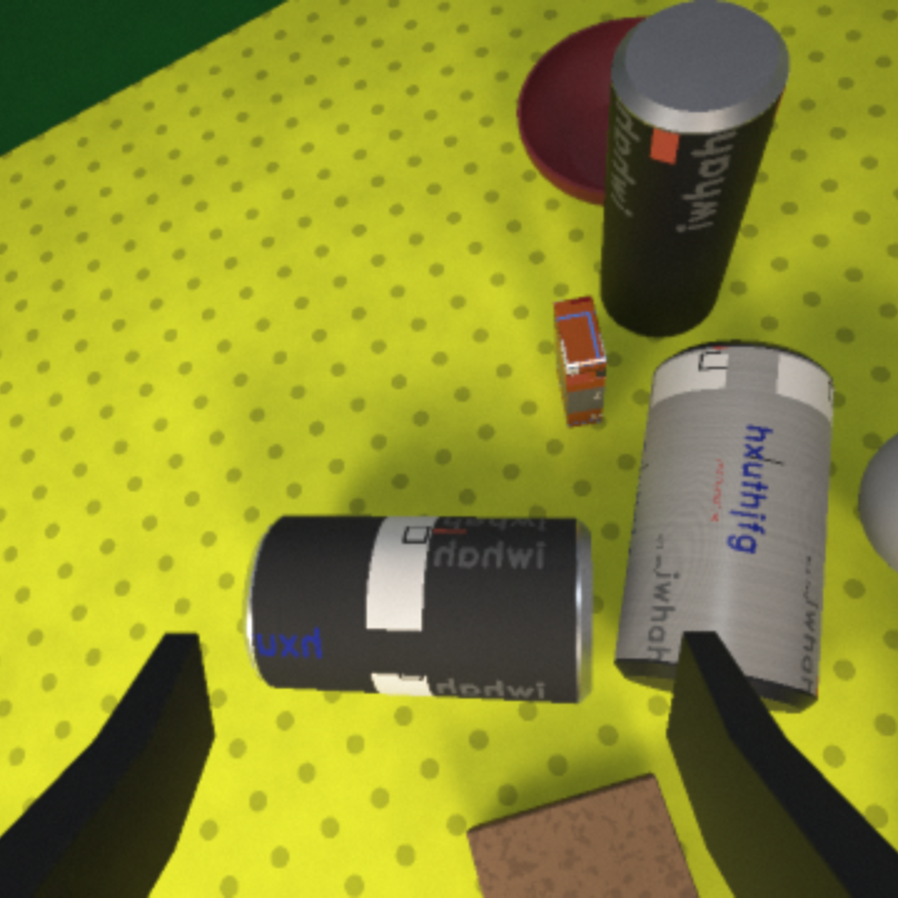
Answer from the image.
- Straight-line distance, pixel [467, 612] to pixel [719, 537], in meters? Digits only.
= 0.086
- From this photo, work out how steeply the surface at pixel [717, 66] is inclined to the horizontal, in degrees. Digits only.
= 0
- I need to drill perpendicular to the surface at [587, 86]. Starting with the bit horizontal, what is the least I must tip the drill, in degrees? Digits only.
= 55
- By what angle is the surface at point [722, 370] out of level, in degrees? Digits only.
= 19
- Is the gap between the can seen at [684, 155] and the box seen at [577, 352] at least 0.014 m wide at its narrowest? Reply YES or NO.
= YES
